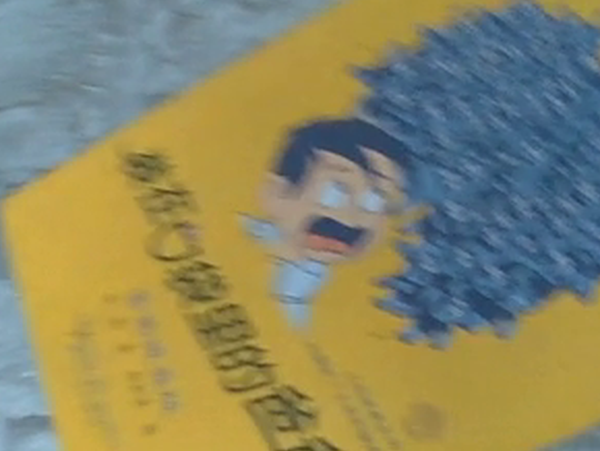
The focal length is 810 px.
Input: Estimate depth: the yellow book at (429, 274).
Output: 22.2 cm.
Input: Who's closer to the camera, the surface at (317, 423) or the surface at (228, 92)?
Output: The surface at (317, 423).
